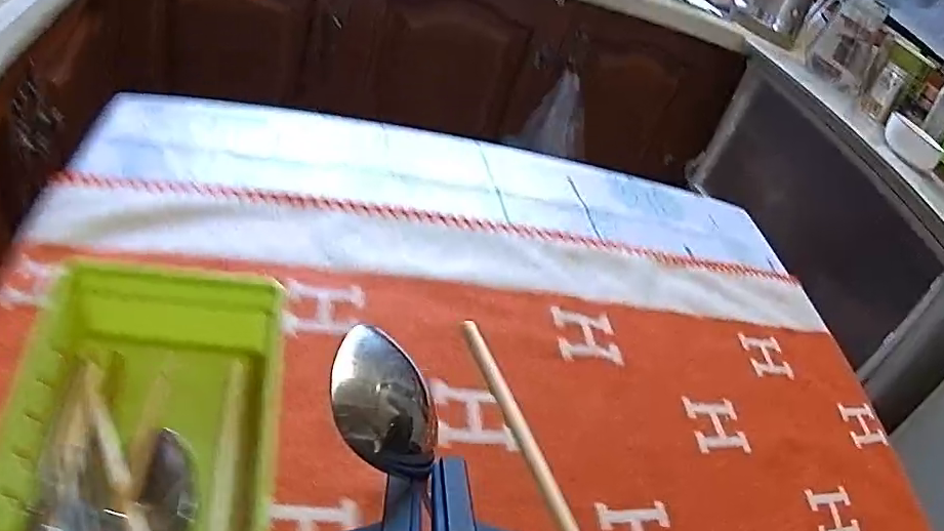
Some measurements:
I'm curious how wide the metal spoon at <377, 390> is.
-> 19 millimeters
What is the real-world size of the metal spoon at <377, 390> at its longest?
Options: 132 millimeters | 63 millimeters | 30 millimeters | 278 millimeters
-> 30 millimeters
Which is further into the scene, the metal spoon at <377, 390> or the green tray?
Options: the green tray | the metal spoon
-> the green tray
